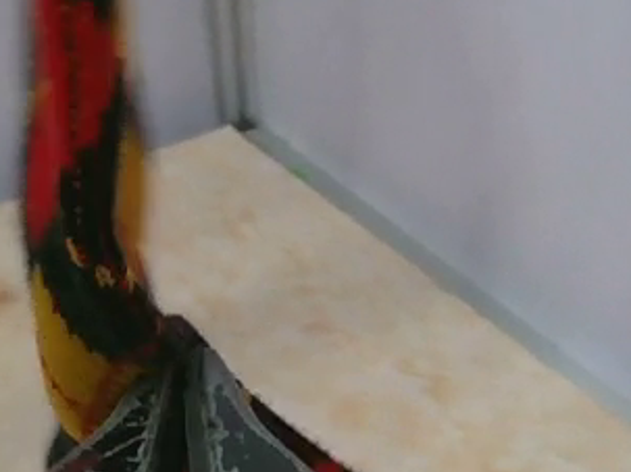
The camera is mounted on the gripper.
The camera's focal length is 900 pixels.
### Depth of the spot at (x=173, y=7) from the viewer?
74.6 centimeters

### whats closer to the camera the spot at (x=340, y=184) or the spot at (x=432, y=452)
the spot at (x=432, y=452)

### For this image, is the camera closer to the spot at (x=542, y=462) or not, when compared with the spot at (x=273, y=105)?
yes

